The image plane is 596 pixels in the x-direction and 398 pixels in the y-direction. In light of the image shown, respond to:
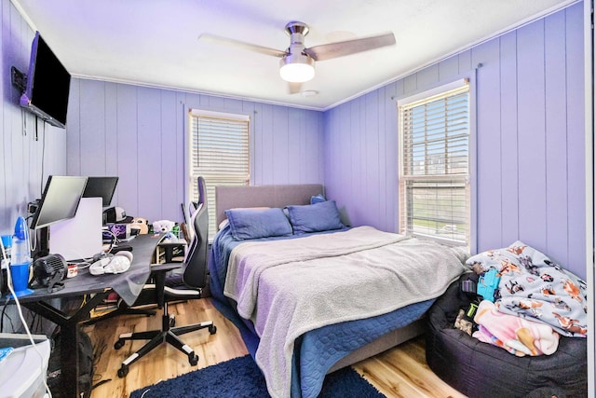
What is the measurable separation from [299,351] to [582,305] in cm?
173

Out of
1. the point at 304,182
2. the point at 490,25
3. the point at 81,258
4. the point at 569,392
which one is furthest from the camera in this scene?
the point at 304,182

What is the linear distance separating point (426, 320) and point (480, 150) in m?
1.55

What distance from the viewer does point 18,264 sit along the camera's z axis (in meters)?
1.39

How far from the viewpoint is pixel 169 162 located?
3.54 meters

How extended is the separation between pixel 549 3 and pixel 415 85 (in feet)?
3.98

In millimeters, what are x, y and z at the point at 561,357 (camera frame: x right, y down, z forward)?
(1418, 854, 1550)

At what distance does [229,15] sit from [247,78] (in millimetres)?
1183

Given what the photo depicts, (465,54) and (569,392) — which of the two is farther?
(465,54)

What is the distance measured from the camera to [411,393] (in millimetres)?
1773

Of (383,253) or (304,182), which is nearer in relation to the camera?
(383,253)

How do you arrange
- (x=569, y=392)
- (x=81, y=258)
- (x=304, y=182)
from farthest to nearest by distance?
(x=304, y=182) → (x=81, y=258) → (x=569, y=392)

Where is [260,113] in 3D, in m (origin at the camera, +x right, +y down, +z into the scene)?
(-0.53, -1.21, 4.07)

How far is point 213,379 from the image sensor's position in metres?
1.88

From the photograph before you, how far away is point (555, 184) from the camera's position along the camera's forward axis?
209 centimetres

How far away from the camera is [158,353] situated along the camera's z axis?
220 cm

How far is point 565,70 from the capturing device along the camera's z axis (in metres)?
2.02

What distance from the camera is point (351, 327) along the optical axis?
1739mm

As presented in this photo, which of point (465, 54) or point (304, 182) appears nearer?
point (465, 54)

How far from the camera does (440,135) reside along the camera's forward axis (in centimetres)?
291

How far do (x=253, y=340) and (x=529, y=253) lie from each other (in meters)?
2.23

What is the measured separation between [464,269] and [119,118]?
3.87 meters

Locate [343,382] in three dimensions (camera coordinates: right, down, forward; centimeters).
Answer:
(29, 119, 186)
